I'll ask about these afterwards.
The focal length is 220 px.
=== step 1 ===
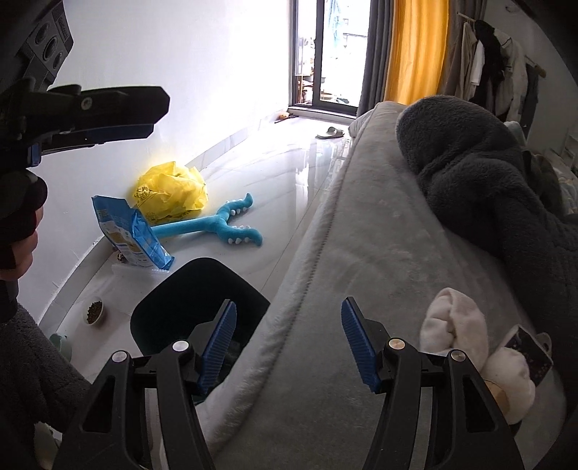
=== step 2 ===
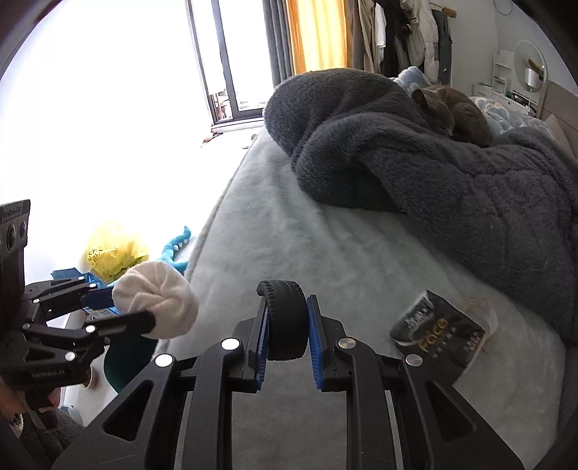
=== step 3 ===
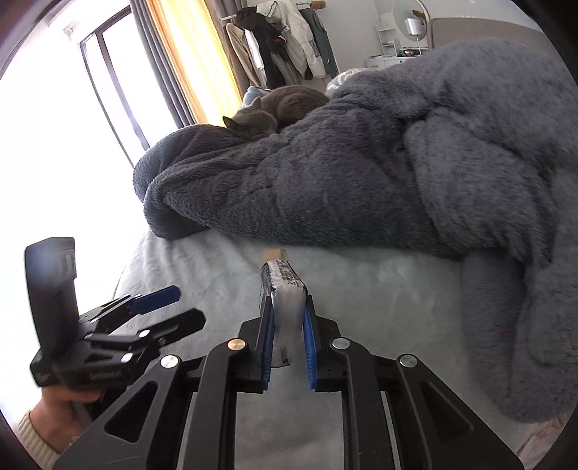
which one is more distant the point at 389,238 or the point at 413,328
Of the point at 389,238 and the point at 413,328, the one with the larger depth is the point at 389,238.

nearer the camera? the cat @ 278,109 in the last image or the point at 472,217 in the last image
When the cat @ 278,109 in the last image and the point at 472,217 in the last image are compared by distance to the camera, the closer is the point at 472,217 in the last image.

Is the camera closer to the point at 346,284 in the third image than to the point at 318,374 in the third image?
no

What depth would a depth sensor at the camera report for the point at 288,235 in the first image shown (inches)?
Along the camera's viewing axis, the point at 288,235 in the first image shown is 33.2 in out.

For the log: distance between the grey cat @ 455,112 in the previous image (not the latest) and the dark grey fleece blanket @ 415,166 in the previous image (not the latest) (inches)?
The segment joining the grey cat @ 455,112 in the previous image (not the latest) and the dark grey fleece blanket @ 415,166 in the previous image (not the latest) has a length of 12.3 in.

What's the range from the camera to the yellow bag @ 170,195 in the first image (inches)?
The z-distance from the camera to the yellow bag @ 170,195 in the first image is 31.9 in.

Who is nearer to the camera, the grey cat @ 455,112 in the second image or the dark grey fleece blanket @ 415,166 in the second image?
When the grey cat @ 455,112 in the second image and the dark grey fleece blanket @ 415,166 in the second image are compared by distance to the camera, the closer is the dark grey fleece blanket.

